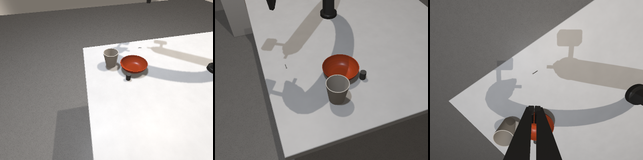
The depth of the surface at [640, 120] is 44.6 cm.
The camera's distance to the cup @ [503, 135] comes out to 41.2 cm.
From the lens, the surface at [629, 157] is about 51.8 cm away.
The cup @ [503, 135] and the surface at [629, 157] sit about 68.8 cm from each other.
